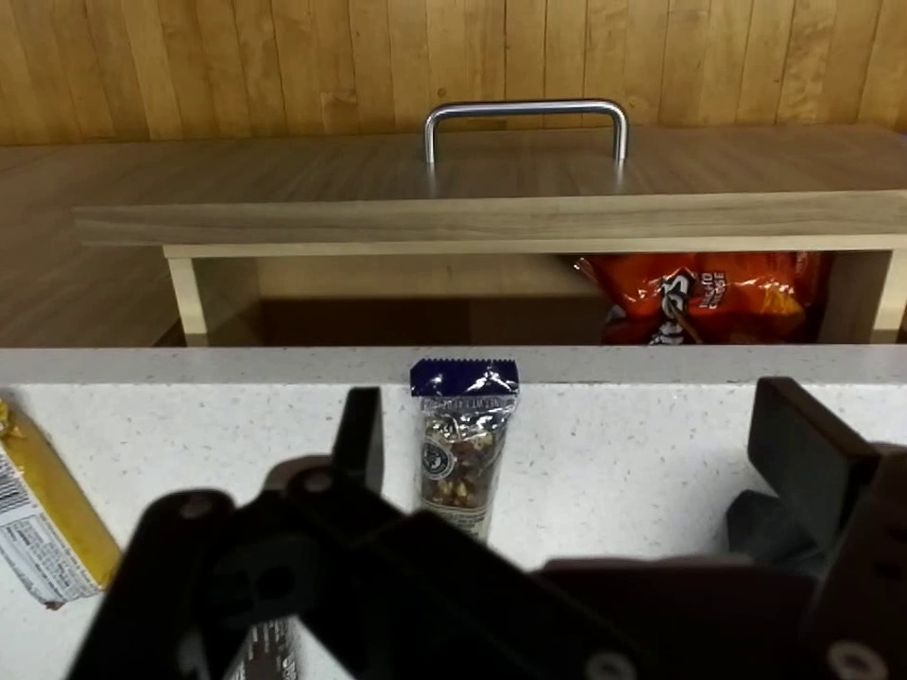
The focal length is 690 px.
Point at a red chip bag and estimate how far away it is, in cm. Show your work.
Position in the image: (707, 292)
Endpoints: (609, 300), (822, 297)
Size in pixels = sqrt((822 - 609)**2 + (300 - 297)**2) = 213 px
Actual size ~ 11.8 cm
Depth = focal length * actual size / size in pixels = 690 * 11.8 / 213 = 38.2 cm
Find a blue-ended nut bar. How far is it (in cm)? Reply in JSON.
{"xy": [461, 464], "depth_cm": 29.7}
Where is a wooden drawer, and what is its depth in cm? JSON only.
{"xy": [546, 218], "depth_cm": 31.2}
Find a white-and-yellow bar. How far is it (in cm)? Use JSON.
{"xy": [31, 515], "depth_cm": 32.0}
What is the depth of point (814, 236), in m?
0.320
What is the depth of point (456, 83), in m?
1.053
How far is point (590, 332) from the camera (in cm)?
44.8
